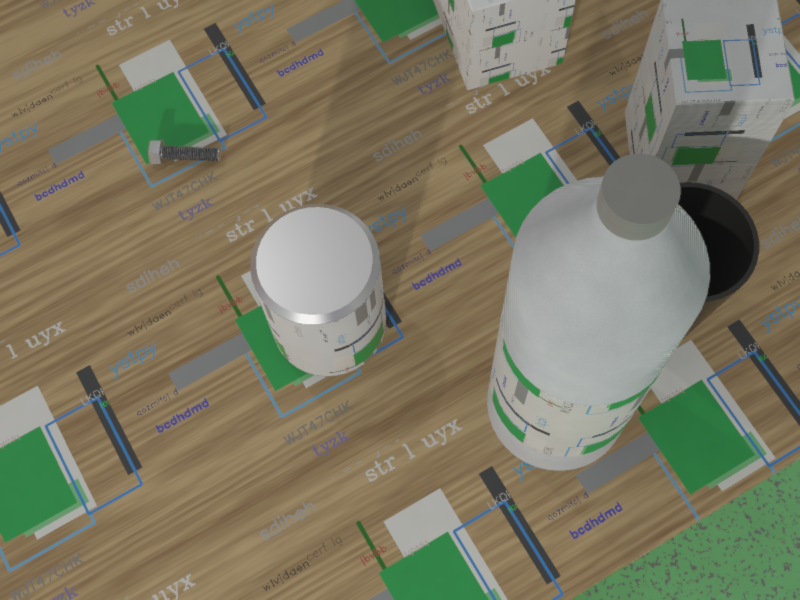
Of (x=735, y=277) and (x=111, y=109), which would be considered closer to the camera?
(x=735, y=277)

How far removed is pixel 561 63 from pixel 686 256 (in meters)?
0.366

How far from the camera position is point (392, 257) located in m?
0.772

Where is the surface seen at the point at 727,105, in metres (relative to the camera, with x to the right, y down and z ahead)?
(0.186, -0.110, 0.655)

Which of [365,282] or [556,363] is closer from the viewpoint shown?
[556,363]

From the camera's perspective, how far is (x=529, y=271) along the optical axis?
505mm

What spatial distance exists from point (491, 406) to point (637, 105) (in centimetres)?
22.4

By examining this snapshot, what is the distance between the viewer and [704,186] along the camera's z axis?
25.92 inches

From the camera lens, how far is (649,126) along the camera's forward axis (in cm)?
72.6

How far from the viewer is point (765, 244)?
2.523ft

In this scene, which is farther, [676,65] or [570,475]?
[570,475]

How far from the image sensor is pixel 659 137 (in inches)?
27.51

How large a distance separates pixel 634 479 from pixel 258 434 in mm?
237

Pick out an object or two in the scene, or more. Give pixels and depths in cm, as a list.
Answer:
- box (711,89): 65.4 cm
- bottle (593,311): 48.6 cm

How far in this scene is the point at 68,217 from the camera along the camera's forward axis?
2.583 ft

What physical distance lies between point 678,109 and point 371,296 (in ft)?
0.671

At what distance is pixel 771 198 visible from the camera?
78.1 centimetres

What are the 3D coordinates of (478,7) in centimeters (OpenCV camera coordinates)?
(4.9, -18.4, 72.5)
